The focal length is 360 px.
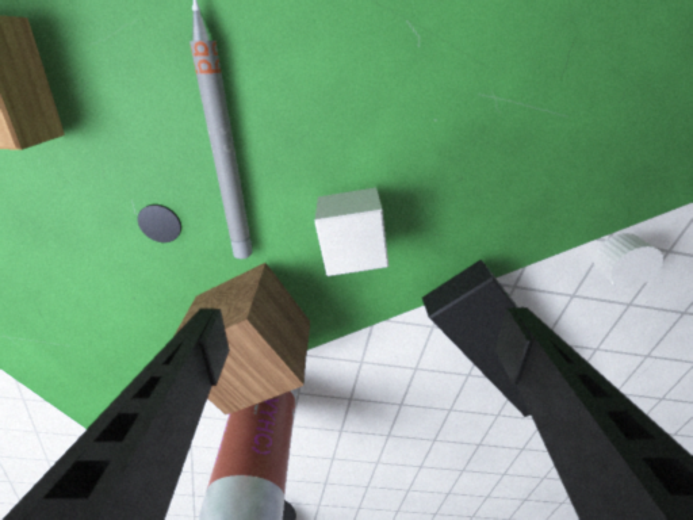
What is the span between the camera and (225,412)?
19.9 cm

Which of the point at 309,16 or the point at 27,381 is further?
the point at 27,381

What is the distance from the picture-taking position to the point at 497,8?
5.88 inches

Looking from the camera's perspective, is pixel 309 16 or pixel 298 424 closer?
pixel 309 16

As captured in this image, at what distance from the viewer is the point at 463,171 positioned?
0.184 metres

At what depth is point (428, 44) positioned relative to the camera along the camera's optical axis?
0.509 ft

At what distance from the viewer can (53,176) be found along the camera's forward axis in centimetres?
18.2

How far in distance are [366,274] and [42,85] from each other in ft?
0.575

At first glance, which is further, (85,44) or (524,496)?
(524,496)

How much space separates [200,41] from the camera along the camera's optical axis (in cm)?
14.5

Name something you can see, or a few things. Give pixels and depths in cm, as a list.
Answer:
- coin (159, 222): 19.3 cm
- bottle (252, 462): 19.3 cm
- cap (627, 260): 19.6 cm
- pen (219, 132): 16.3 cm
- cube (256, 339): 17.2 cm
- block (351, 232): 16.6 cm

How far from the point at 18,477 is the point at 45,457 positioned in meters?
0.047

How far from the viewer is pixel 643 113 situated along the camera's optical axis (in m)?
0.171

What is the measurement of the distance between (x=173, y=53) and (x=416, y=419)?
283 mm

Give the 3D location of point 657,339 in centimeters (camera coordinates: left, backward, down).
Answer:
(-21.2, -24.8, 5.4)

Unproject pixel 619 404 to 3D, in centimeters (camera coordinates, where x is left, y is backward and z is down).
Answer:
(-5.6, -7.5, 3.0)

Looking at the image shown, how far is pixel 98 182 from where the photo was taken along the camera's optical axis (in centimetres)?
18.3

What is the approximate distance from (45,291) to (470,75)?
10.34 inches
